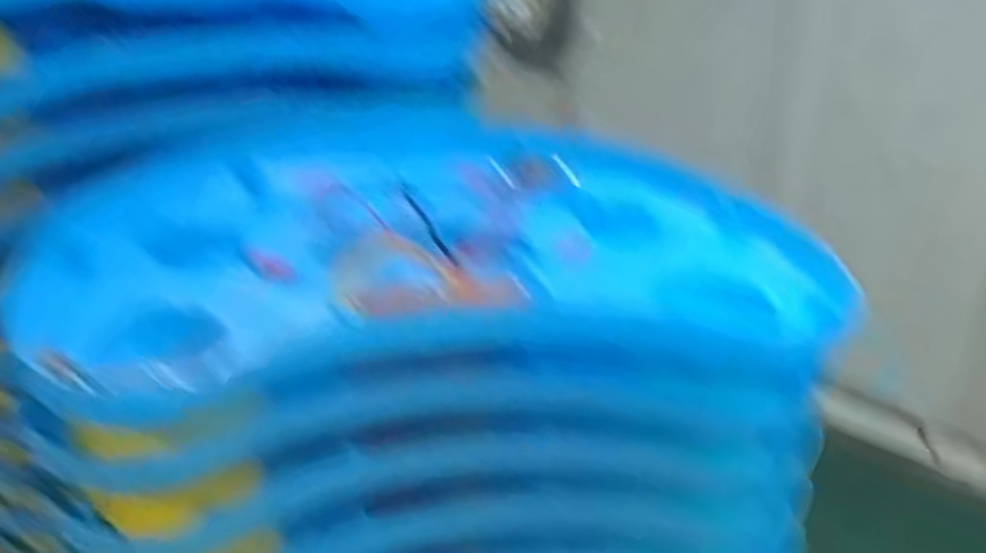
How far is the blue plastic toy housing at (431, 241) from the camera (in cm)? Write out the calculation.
Edges: (0, 305), (858, 284)
Actual size ~ 40.5 cm
Size in the image = sqrt((858 - 0)**2 + (305 - 284)**2) = 858 px
Focal length ~ 1040 px
Depth = focal length * actual size / size in the image = 1040 * 40.5 / 858 = 49.1 cm
